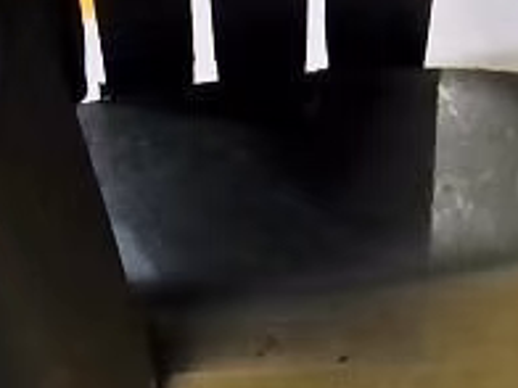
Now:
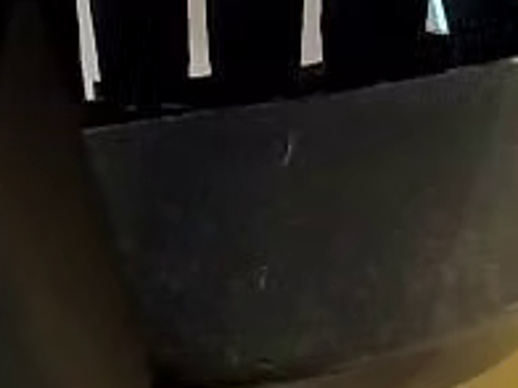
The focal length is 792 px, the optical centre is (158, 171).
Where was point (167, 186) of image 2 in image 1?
moved
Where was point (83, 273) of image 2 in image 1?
on the gripper
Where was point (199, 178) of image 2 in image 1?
moved
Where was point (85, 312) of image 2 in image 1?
on the gripper
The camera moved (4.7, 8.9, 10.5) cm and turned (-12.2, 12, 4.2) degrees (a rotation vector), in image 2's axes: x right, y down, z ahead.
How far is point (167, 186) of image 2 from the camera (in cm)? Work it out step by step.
Same point in image 1: it moved, so can't triangulate
Depth ≈ 8.5 cm
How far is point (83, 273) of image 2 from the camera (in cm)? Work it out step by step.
Same point in image 1: it moves with the camera, so can't triangulate
Depth ≈ 6.5 cm
